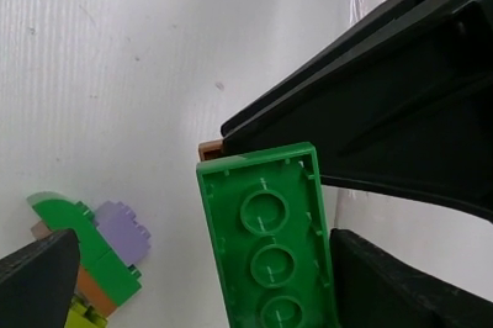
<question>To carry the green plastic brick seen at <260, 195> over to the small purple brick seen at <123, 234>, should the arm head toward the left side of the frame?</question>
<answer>yes</answer>
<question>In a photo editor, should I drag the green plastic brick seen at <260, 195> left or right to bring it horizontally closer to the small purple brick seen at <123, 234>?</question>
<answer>left</answer>
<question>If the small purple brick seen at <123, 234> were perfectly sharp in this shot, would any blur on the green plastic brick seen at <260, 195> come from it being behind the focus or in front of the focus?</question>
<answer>in front of the focus</answer>
